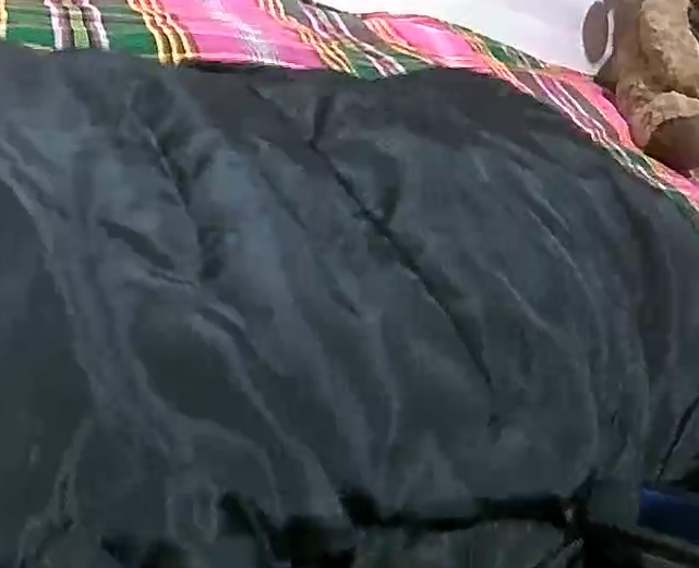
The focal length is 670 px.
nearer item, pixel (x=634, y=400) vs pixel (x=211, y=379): pixel (x=211, y=379)
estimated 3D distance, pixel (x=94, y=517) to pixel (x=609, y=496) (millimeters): 138
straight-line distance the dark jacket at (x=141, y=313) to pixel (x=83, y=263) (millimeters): 17
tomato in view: No.
